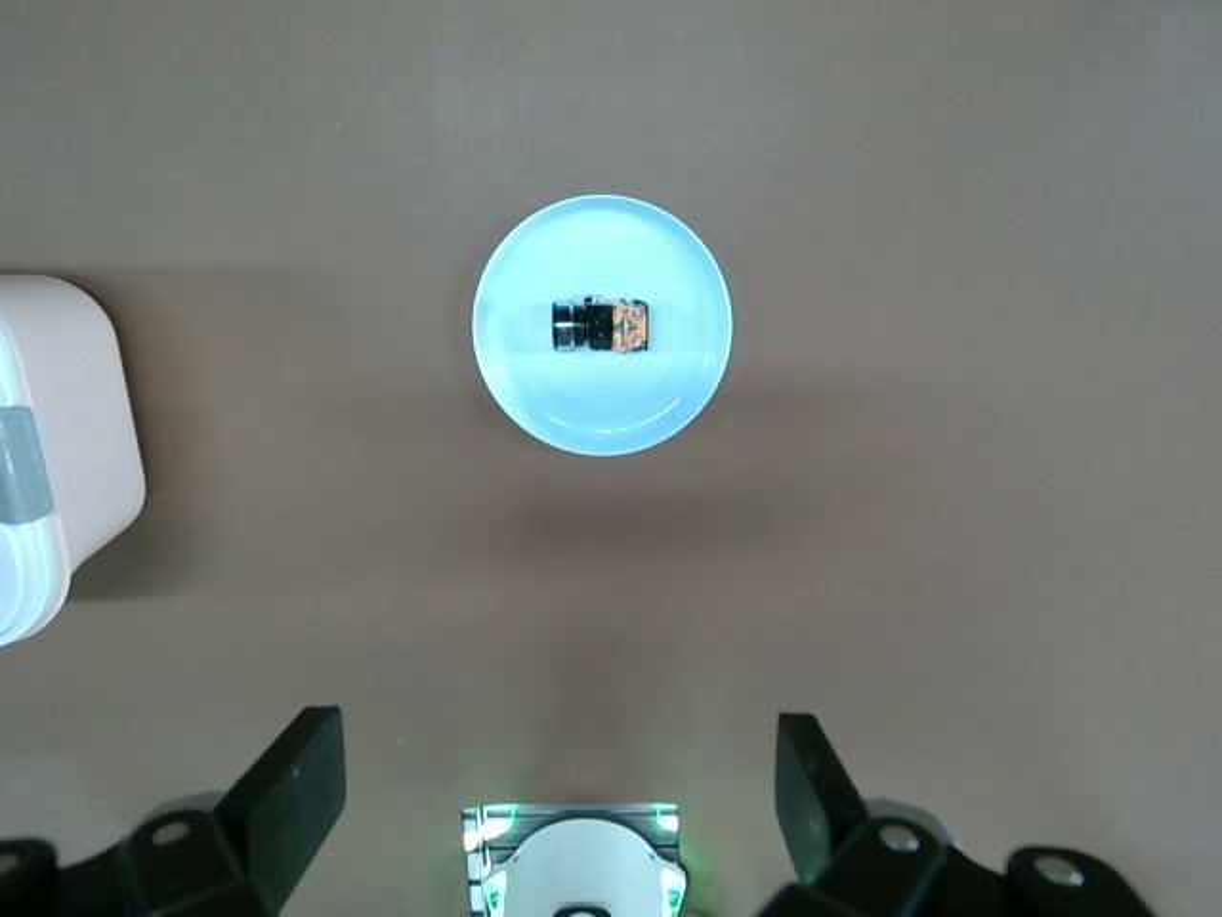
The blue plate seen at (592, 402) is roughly 0.184 meters across.
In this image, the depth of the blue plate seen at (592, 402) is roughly 0.557 meters.
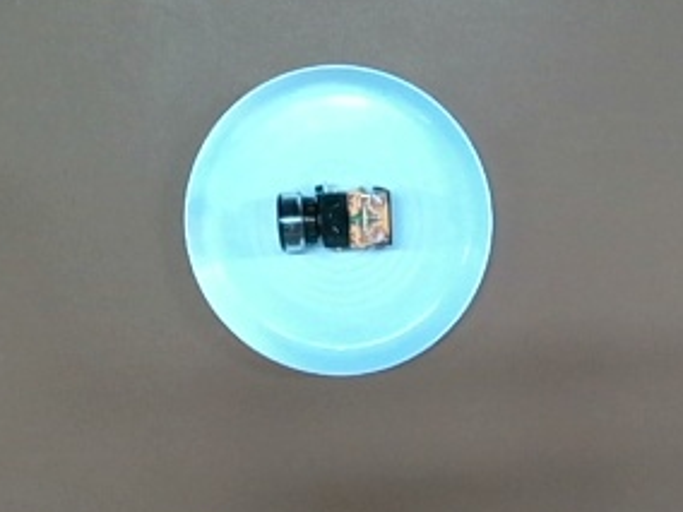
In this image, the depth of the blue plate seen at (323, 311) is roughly 0.588 meters.
